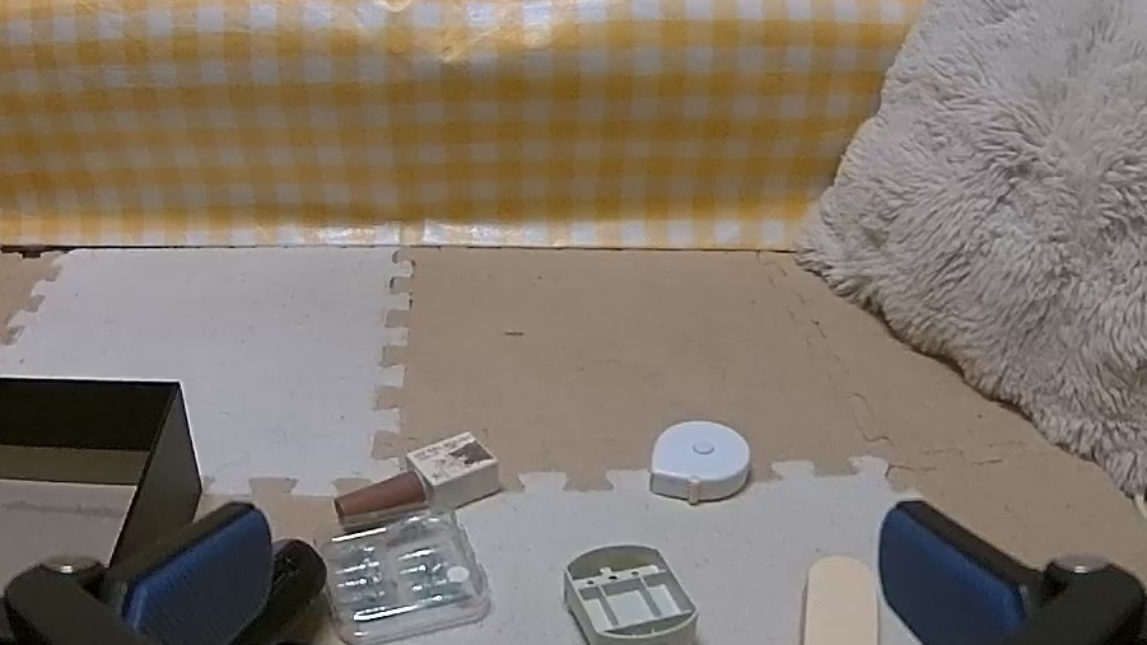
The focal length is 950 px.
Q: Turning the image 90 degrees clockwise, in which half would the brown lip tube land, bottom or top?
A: top
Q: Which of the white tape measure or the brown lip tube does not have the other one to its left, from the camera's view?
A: the brown lip tube
